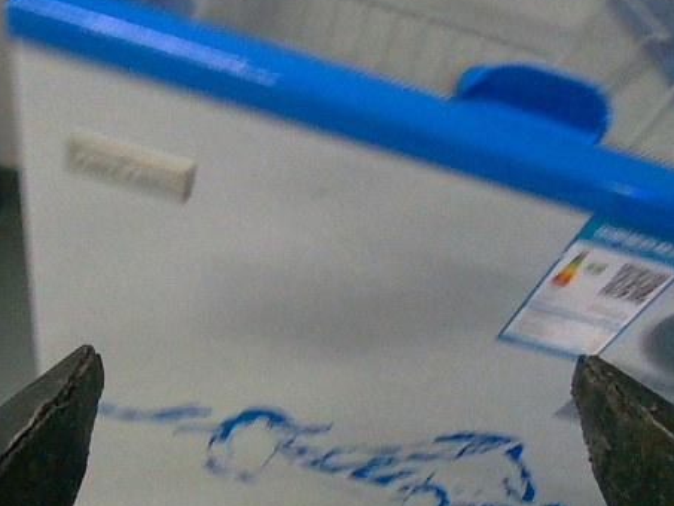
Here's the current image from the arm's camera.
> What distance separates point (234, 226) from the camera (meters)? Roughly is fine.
Roughly 0.33 m.
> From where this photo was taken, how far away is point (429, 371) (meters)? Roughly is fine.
Close to 0.40 m.
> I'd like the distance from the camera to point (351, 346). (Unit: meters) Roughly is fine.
It's roughly 0.39 m from the lens.
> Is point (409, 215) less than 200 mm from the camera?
no
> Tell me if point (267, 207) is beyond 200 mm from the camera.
yes
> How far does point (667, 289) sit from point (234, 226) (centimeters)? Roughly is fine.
Straight line: 24 cm.
